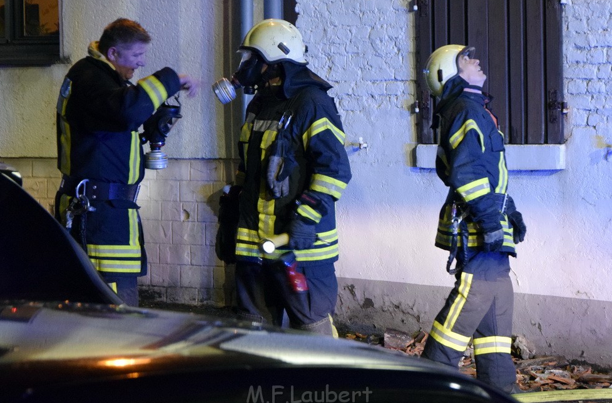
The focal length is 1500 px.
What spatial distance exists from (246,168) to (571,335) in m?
3.09

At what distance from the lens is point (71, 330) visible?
3190 millimetres

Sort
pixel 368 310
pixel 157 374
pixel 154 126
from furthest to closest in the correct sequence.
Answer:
pixel 368 310, pixel 154 126, pixel 157 374

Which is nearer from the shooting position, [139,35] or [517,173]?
[139,35]

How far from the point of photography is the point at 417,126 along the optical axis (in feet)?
37.2

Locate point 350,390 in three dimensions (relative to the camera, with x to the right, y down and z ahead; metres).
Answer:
(0.09, 0.37, 2.94)

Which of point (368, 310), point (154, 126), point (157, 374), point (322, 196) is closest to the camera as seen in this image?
point (157, 374)

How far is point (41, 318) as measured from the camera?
3417 millimetres

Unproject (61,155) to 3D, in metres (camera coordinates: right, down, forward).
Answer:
(-1.46, -0.27, 8.96)

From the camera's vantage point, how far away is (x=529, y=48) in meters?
10.6

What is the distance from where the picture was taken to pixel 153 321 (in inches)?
139

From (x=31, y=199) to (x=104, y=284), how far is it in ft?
1.34

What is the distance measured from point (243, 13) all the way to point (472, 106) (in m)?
3.82

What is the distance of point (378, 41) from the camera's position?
37.4 ft

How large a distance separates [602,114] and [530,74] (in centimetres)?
65

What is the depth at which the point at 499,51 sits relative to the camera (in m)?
10.8

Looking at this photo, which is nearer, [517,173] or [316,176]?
[316,176]

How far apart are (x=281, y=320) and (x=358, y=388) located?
19.0 feet

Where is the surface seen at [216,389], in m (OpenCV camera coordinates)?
(-0.16, 0.34, 2.72)

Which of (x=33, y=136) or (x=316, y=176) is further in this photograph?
(x=33, y=136)

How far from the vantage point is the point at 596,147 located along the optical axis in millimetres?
10301

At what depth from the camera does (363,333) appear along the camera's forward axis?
11866mm

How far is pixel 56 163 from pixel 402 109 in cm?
361
